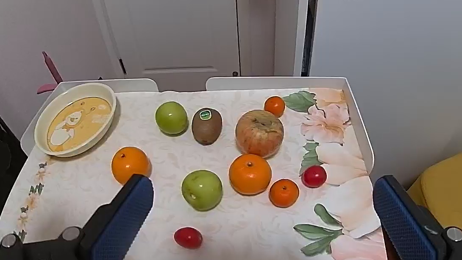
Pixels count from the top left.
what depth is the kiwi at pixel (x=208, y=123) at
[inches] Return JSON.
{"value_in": 15.8}

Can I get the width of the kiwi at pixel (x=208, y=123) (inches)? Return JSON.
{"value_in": 1.9}

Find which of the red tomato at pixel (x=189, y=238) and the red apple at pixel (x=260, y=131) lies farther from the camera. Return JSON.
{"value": "red apple"}

